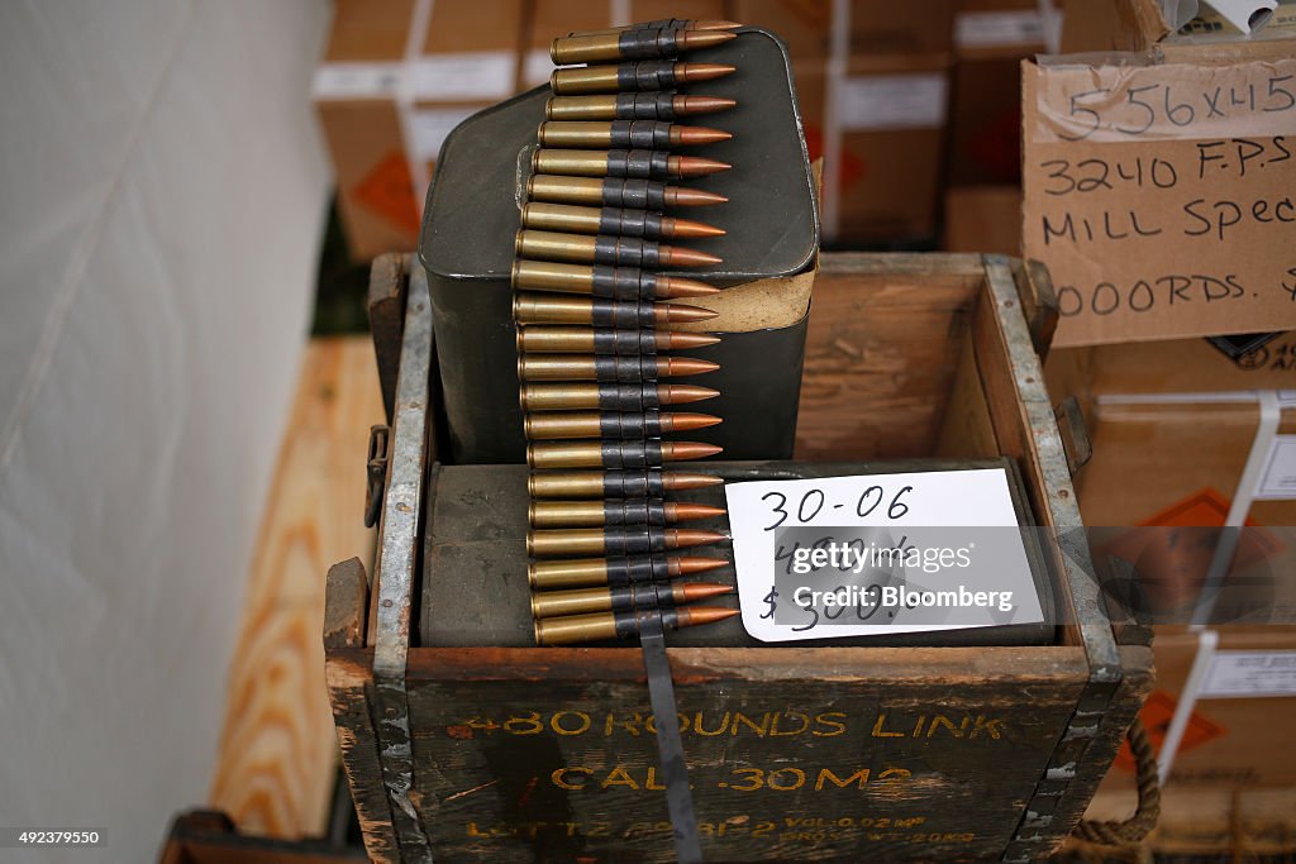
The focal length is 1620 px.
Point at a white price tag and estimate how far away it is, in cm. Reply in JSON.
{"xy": [880, 554], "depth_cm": 70.5}
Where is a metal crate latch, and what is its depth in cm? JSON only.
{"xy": [376, 472], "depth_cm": 75.0}
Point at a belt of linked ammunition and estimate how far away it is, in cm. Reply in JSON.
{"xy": [615, 337], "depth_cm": 70.5}
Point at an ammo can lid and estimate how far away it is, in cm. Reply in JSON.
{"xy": [749, 182], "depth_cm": 70.7}
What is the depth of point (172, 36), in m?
1.059
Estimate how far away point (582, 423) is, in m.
0.716
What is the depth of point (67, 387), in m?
0.898
